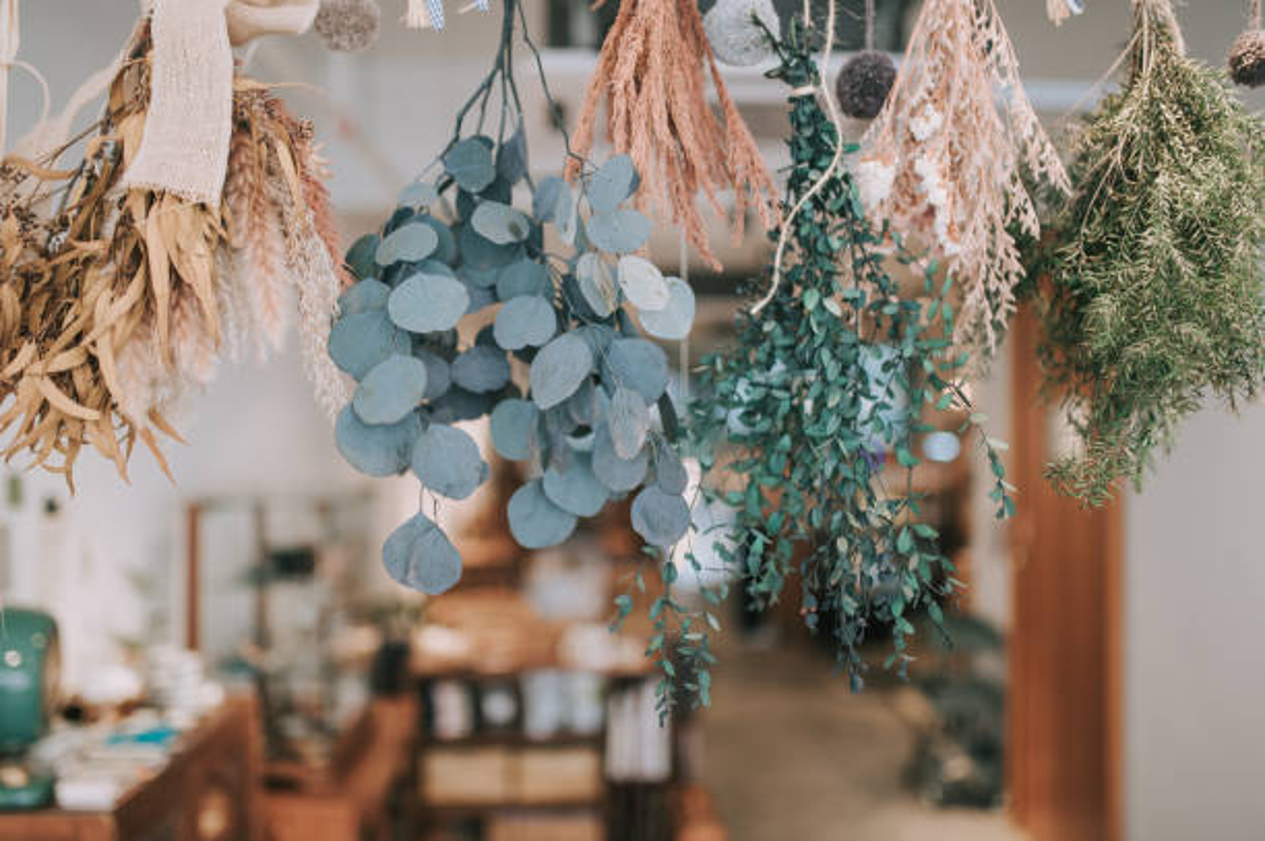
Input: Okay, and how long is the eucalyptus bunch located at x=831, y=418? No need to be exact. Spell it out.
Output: forty-six centimetres
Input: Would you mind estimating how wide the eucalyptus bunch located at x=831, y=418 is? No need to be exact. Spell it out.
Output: twenty centimetres
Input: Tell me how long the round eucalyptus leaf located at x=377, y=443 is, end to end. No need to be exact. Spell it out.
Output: five centimetres
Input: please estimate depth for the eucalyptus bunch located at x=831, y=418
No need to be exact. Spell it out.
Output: seventy-eight centimetres
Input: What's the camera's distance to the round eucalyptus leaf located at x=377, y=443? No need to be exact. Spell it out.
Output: seventy-three centimetres
